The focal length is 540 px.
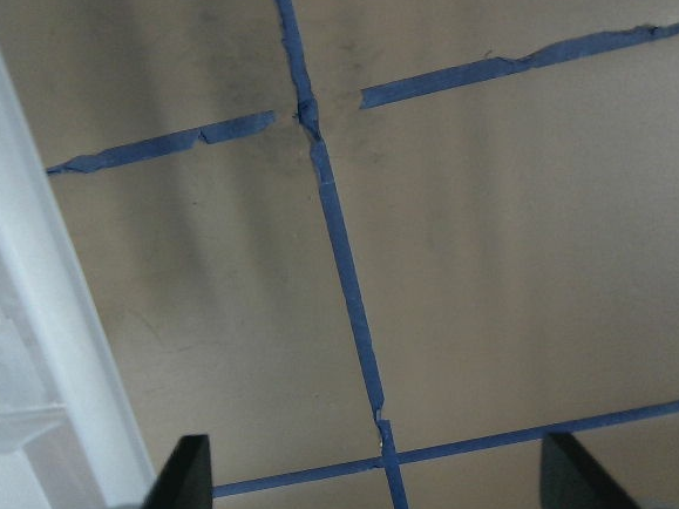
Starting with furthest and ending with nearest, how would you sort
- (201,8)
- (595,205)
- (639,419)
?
1. (639,419)
2. (595,205)
3. (201,8)

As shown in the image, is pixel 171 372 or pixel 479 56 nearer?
pixel 479 56

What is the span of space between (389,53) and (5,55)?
19.4cm

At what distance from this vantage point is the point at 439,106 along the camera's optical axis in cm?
28.3

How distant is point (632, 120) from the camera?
28.8cm

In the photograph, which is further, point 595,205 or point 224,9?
point 595,205

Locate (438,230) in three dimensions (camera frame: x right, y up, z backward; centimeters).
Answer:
(5.6, 1.4, -31.0)

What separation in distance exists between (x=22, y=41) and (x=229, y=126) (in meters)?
0.108

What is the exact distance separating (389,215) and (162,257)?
0.436 feet

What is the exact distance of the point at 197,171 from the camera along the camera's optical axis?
294 mm

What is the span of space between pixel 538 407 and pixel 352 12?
0.270 metres

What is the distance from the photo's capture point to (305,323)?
331mm

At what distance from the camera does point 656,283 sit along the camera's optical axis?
32.5 centimetres

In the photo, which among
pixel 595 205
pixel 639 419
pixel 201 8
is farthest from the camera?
pixel 639 419

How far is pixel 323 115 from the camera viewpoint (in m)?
0.283

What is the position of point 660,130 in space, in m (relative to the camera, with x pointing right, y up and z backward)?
(0.173, 0.067, -0.290)

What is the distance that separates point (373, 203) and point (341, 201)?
0.058 feet

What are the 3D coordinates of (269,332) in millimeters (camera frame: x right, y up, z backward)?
(-43, -48, -333)

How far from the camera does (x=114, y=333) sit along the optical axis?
0.331m

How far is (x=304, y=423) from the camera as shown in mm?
360

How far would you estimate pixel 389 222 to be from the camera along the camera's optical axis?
30.7 cm

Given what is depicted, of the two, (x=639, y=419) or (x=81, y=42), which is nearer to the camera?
(x=81, y=42)

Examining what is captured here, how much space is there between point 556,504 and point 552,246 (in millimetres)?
203
